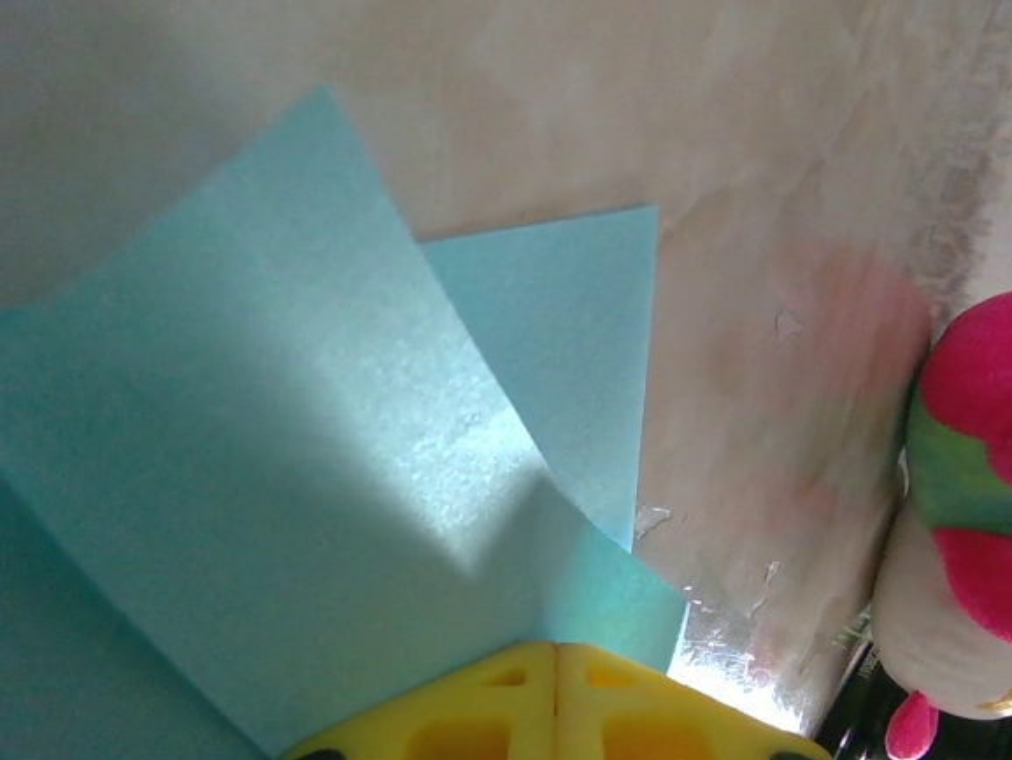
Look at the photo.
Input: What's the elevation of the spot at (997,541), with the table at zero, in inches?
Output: Approximately 1.7 inches.
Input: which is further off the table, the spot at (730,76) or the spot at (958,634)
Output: The spot at (958,634).
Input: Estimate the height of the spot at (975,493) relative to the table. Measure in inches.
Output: Approximately 1.2 inches.
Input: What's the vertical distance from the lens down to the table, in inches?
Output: Approximately 1.9 inches.
